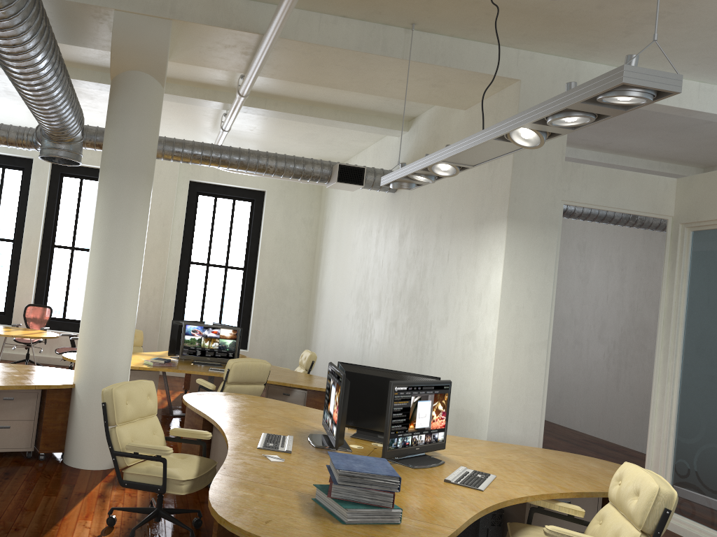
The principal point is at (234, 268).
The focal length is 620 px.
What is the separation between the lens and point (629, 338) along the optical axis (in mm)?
10352

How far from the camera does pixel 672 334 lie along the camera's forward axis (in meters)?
6.11

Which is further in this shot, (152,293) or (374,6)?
(152,293)

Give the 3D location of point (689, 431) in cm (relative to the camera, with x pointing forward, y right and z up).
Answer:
(586, 429, -154)

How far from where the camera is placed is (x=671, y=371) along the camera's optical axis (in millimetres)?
6076

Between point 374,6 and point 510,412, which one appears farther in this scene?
point 510,412

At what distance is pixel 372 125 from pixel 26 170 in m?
7.03

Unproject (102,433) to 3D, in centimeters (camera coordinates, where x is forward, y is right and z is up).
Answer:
(569, -121, -151)

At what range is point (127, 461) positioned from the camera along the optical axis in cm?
419

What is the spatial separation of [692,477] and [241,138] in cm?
770

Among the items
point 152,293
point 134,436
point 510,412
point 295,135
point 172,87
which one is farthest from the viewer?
point 152,293

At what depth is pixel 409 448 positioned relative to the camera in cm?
419

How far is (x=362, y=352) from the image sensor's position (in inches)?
371

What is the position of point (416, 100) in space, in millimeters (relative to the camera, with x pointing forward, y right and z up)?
(6958, 2037, 1887)

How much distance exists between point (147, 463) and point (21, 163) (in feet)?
30.8

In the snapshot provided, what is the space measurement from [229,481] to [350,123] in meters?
6.39

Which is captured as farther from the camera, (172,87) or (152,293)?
(152,293)

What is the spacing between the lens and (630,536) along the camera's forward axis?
3.27m

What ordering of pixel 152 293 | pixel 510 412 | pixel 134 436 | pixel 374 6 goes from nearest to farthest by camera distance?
pixel 134 436
pixel 374 6
pixel 510 412
pixel 152 293

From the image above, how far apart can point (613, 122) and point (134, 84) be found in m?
6.05

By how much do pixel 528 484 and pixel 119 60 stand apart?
4.76 meters

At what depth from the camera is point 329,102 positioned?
27.2 feet

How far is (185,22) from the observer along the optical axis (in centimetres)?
562
